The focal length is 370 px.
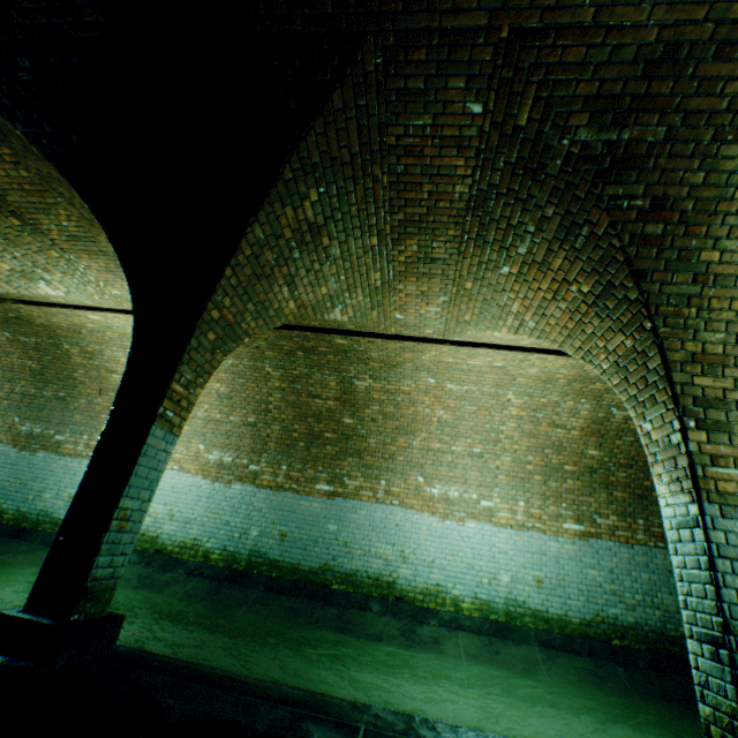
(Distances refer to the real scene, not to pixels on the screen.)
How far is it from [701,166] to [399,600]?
7.44 metres

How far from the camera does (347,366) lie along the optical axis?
295 inches

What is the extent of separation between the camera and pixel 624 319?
134 inches

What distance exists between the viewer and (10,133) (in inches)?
148

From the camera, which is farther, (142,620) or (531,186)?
(142,620)

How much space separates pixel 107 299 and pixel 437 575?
26.2 feet

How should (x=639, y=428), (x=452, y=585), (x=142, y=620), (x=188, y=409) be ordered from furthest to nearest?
(x=452, y=585), (x=142, y=620), (x=188, y=409), (x=639, y=428)

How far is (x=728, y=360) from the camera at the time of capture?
3041 mm

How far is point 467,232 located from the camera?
407 cm

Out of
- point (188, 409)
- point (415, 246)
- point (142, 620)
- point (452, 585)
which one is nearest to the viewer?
point (188, 409)

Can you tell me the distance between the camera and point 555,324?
4.30 m

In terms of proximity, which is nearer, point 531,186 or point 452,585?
point 531,186

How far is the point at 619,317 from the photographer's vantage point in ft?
11.3

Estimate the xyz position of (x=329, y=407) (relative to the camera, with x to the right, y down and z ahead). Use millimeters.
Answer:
(-872, 846, 8086)

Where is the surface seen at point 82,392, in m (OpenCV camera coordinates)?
(-7.03, 0.58, 9.05)

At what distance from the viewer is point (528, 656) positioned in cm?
606

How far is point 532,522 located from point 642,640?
95.0 inches

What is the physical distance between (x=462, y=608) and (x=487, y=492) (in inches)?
83.8

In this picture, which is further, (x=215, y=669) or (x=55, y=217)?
(x=55, y=217)

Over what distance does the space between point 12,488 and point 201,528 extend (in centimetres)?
480

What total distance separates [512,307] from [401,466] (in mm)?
4432

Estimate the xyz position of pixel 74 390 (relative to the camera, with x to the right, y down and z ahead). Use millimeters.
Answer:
(-7248, 525, 9078)

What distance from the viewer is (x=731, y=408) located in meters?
2.97
